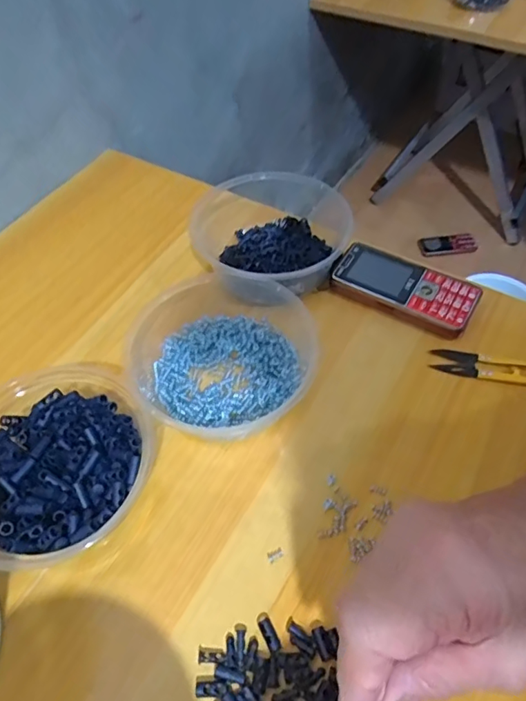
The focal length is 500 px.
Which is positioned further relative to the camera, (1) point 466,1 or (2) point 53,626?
(1) point 466,1

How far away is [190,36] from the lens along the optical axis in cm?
66.5

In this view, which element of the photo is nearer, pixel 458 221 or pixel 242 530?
pixel 242 530

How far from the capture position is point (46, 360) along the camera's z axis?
0.440m

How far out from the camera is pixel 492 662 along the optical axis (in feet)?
0.649

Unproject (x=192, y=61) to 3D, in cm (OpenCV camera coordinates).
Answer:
(-9.7, -40.1, 69.2)

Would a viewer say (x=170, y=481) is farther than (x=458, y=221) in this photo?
No

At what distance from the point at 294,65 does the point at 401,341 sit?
72.1 cm

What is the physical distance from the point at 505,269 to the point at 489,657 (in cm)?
115.2

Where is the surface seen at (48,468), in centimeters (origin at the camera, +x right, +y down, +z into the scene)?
(-14.8, 8.2, 34.4)

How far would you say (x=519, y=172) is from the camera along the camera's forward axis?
4.402 ft

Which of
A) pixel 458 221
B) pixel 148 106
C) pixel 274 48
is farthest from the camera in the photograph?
pixel 458 221

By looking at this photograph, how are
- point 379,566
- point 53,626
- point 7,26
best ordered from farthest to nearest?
point 7,26
point 53,626
point 379,566

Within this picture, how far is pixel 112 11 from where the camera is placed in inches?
21.66

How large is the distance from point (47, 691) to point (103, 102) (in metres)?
0.580

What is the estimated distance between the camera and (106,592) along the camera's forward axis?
0.329 meters

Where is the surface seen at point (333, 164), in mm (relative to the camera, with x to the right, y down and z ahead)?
(176, -466, 1249)

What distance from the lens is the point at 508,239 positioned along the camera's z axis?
4.001ft

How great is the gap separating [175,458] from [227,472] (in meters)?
0.043

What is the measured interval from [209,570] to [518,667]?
0.195 m

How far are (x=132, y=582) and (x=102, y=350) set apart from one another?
0.200m

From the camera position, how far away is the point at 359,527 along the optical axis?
0.343 meters

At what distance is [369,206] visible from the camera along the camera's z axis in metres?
1.340
